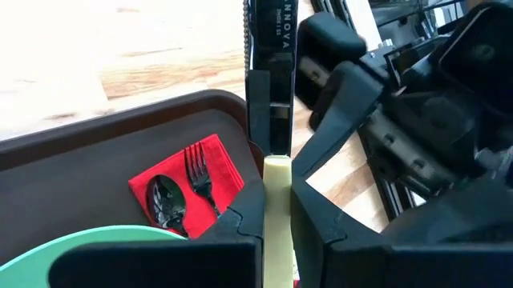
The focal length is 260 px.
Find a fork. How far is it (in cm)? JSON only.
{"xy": [196, 170], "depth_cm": 30.6}
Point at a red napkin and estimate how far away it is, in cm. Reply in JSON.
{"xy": [200, 219], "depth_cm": 30.4}
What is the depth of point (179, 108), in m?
0.301
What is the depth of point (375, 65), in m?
0.145
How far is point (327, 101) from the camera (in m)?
0.155
